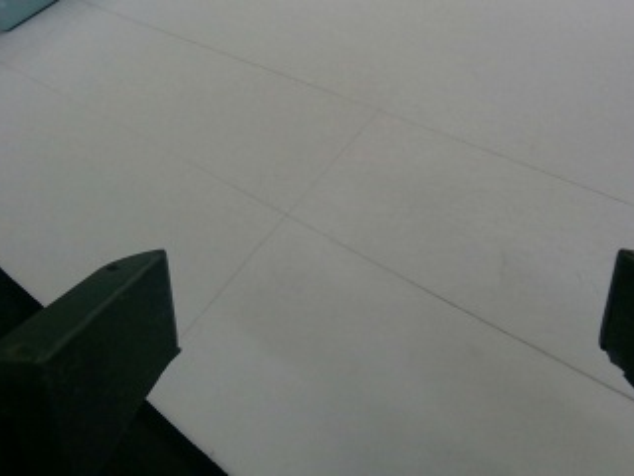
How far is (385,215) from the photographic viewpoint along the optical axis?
0.224 meters

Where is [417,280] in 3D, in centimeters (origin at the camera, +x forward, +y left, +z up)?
(20.1, -4.8, -2.0)

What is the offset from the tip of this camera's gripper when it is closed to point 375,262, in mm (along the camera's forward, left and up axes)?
(99, -12, -6)

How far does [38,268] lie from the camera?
0.244 meters

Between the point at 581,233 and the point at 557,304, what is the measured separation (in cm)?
4.2

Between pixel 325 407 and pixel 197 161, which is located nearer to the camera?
pixel 325 407

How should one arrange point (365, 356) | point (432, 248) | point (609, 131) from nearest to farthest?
1. point (365, 356)
2. point (432, 248)
3. point (609, 131)

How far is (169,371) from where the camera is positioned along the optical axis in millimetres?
198

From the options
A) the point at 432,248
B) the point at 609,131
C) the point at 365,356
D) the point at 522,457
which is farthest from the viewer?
the point at 609,131

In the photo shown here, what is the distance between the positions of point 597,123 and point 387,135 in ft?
0.392

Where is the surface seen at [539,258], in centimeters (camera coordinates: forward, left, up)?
(19.6, -10.5, -1.0)

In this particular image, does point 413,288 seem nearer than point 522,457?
No

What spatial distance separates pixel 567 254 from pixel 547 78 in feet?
0.423

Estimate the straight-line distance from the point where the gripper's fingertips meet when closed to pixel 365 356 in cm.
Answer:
8.7

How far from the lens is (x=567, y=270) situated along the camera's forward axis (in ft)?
0.625

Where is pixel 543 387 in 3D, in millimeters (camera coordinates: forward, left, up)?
(166, -91, -60)

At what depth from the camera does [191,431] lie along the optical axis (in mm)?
182

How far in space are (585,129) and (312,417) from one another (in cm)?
21.2

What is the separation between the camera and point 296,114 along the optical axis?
0.277 meters

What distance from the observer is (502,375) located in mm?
171

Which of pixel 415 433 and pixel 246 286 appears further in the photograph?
pixel 246 286

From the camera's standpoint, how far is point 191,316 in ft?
0.694

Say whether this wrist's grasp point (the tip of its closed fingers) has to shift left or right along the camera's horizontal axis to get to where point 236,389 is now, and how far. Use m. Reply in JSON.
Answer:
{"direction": "left", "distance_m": 0.051}

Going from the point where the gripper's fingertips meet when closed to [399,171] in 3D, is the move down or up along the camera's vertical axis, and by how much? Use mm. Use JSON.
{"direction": "up", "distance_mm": 43}

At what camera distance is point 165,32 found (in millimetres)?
355

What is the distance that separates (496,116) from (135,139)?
0.747 ft

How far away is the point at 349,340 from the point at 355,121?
0.455ft
